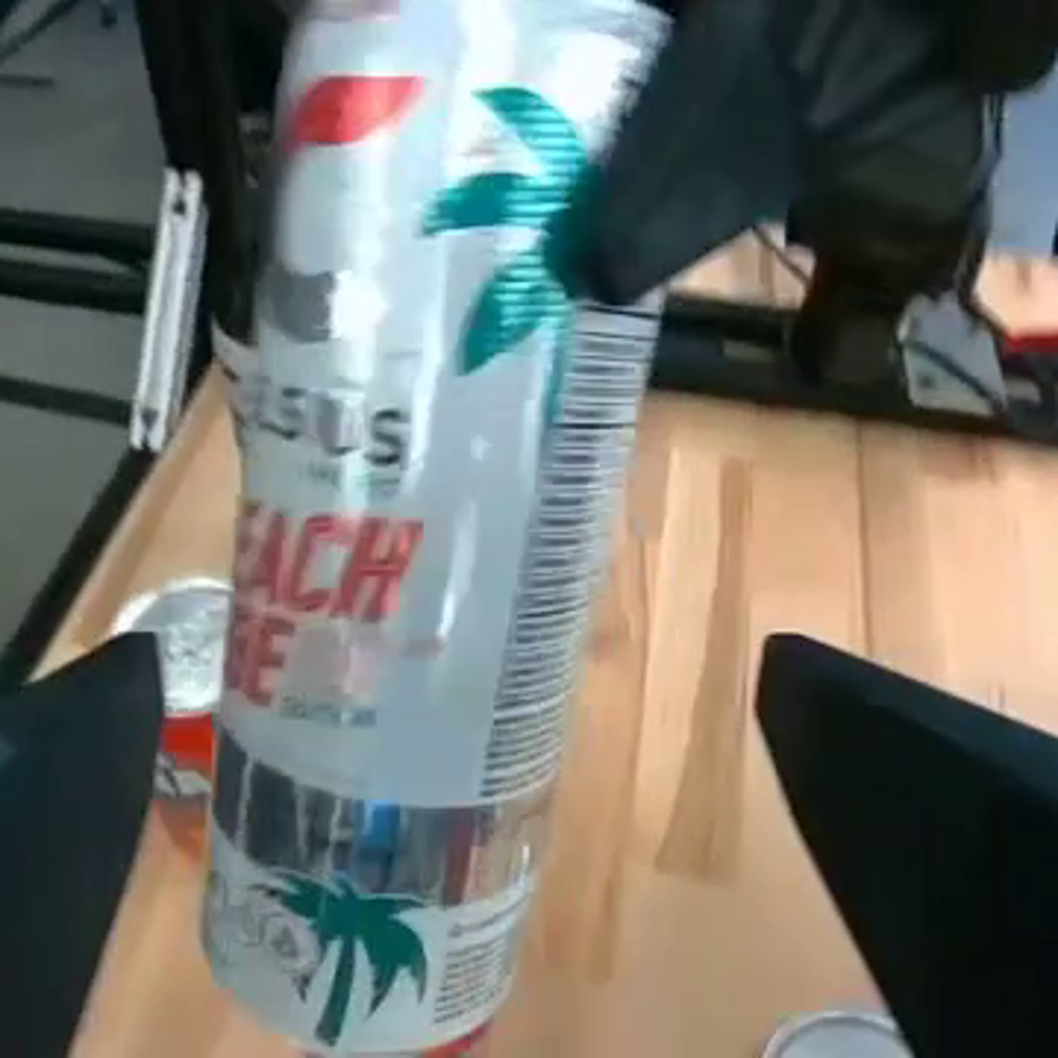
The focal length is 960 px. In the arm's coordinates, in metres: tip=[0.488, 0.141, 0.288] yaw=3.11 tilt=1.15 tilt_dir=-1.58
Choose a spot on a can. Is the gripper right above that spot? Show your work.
Can: at (180, 612)
Spot straight below the gripper: (481, 873)
Error right in the picture ≈ -0.089 m
Error up in the picture ≈ 0.134 m
Picture right, in the arm's axes = (cos(yaw), sin(yaw)) = (cos(3.11), sin(3.11)) = (-1.000, 0.032)
Picture up, in the arm's axes = (-sin(yaw), cos(yaw)) = (-0.032, -1.000)
Move = error right · picture right + error up · picture up = -0.089 · (-1.000, 0.032) + 0.134 · (-0.032, -1.000) = (0.085, -0.137) m
Target = tip + move = (0.488, 0.141) + (0.085, -0.137) = (0.573, 0.004) m
Distance to move = √(0.085² + (-0.137)²) = 0.161 m
Lined up (within 0.02 m)? 0.161 ≥ 0.02, so no
